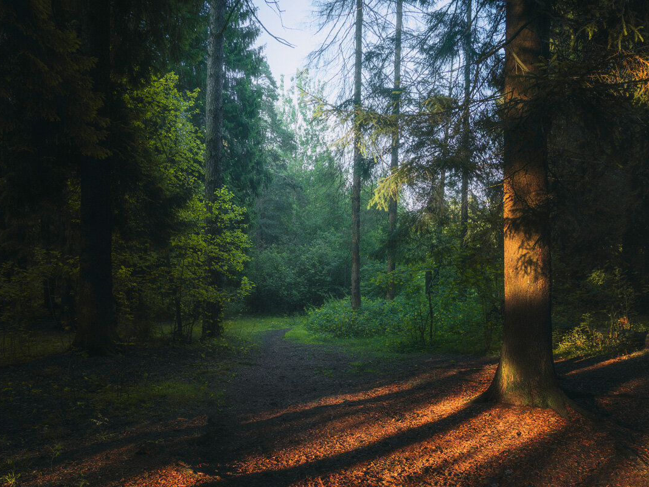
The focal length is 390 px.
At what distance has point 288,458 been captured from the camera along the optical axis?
12.8ft

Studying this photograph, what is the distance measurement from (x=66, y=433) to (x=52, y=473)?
1134 millimetres

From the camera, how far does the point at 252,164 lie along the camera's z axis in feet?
70.1

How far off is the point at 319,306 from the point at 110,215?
1896cm

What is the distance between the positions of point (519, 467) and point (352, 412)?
7.27ft

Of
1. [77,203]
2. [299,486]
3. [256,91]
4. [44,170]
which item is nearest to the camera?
[299,486]

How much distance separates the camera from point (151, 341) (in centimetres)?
1002

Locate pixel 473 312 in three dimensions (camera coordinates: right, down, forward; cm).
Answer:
(419, 194, 1083)

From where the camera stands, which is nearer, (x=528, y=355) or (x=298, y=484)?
(x=298, y=484)

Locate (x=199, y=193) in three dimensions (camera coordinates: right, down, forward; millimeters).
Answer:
(-3574, -1417, 11099)

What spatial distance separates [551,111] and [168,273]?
8766 mm

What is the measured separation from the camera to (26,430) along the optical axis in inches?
170

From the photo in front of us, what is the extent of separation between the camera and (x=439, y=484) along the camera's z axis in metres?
3.43

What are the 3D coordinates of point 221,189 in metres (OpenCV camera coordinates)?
(-3.08, -1.62, 11.66)

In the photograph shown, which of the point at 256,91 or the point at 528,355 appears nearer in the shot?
the point at 528,355

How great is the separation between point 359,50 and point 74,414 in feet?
51.4

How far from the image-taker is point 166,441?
4.12m

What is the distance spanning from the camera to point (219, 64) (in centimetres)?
1252

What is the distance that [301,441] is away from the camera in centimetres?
434

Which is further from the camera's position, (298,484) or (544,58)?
(544,58)

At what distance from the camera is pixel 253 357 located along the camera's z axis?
10.2 metres

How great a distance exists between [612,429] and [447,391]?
7.23 feet

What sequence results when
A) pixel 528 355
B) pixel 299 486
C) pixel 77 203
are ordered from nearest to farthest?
pixel 299 486 < pixel 528 355 < pixel 77 203
